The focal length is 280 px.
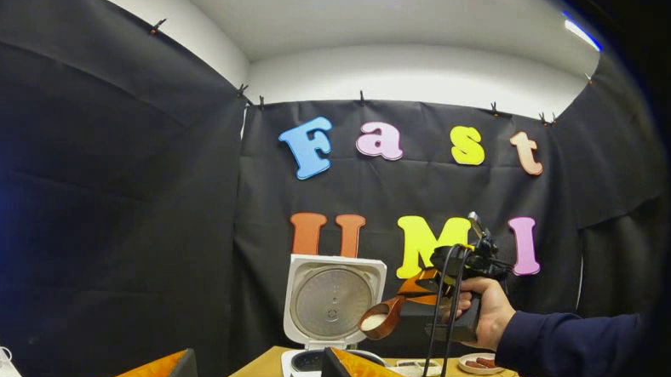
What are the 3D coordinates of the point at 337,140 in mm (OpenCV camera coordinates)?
(18, -268, 1329)

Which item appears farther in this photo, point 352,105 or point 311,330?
point 352,105

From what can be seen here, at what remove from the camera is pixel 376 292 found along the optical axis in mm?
578

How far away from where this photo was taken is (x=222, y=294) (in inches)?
38.74

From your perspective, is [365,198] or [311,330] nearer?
[311,330]

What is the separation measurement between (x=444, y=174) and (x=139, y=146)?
1260 millimetres

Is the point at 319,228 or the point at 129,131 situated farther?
the point at 319,228

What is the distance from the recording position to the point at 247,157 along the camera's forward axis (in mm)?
1266

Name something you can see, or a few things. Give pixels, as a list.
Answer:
- wooden spoon [381,318]

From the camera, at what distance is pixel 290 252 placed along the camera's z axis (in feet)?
3.646

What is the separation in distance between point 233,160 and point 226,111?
0.289 metres

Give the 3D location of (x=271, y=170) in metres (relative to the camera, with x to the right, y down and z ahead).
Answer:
(-0.302, -0.101, 1.269)

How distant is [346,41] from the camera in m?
2.195

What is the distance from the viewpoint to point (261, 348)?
0.926m

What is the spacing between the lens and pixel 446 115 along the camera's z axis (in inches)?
53.28

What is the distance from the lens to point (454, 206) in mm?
1171

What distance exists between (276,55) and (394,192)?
6.679ft

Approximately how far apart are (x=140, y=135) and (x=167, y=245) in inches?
17.57
